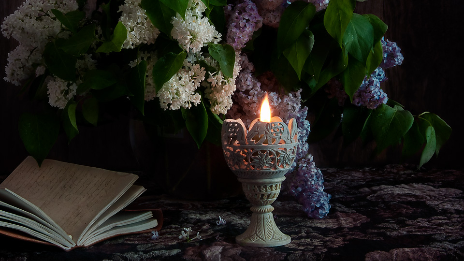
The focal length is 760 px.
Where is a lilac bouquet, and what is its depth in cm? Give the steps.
Location: (210, 37)
Endpoints: (8, 16), (447, 127)
Apparent size = sqrt((447 - 8)**2 + (127 - 16)**2) = 453 px
Real size ~ 56.6 cm
Distance = focal length * real size / apparent size = 760 * 56.6 / 453 = 95.0 cm
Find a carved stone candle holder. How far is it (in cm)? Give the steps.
Location: (260, 171)
Endpoints: (258, 119), (264, 246)
Apparent size = sqrt((264 - 258)**2 + (246 - 119)**2) = 127 px
Real size ~ 14.0 cm
Distance = focal length * real size / apparent size = 760 * 14.0 / 127 = 83.8 cm
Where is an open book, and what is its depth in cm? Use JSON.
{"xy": [43, 203], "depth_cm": 93.8}
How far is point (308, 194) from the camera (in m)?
0.963
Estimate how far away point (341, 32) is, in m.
0.888
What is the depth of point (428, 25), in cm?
137.8
